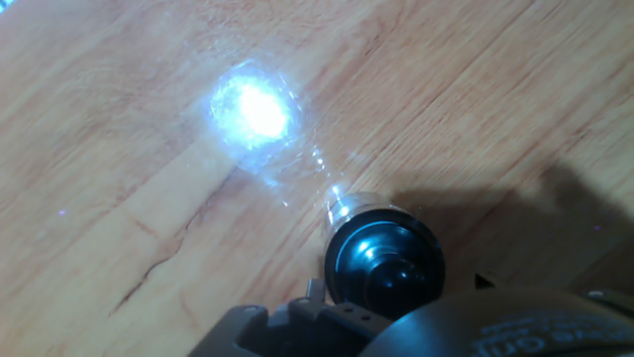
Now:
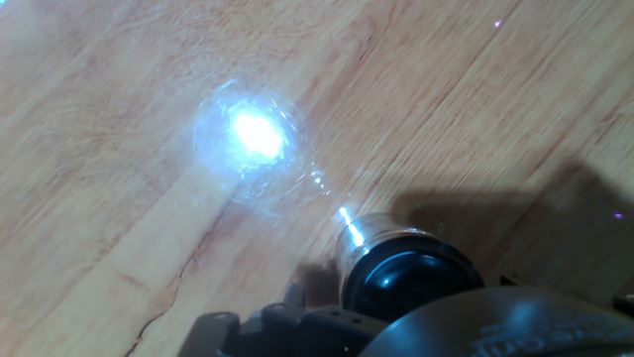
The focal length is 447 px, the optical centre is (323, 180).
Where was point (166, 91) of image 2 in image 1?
[191, 63]
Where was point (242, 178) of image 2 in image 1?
[249, 148]
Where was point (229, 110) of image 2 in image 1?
[244, 86]
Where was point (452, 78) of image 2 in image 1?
[445, 81]
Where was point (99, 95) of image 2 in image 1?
[131, 59]
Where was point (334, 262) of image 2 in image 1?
[322, 230]
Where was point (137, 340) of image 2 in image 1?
[142, 280]
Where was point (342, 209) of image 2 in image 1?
[334, 186]
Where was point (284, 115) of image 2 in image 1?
[293, 96]
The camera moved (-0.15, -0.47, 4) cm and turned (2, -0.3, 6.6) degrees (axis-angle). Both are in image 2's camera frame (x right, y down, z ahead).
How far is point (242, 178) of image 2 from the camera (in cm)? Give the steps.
In image 1: (249, 148)
Lens distortion: small
Without the rotation = (249, 148) rotated by (-2, 0.3, -6.6) degrees = (249, 172)
Shift in x = 249 - 242 = 7 px, too small to triangulate
Depth ≈ 30.6 cm
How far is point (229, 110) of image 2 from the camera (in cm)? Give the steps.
In image 1: (244, 86)
Lens distortion: small
Without the rotation = (244, 86) rotated by (-2, 0.3, -6.6) degrees = (238, 112)
Shift in x = 238 - 229 = 9 px, too small to triangulate
Depth ≈ 30.5 cm
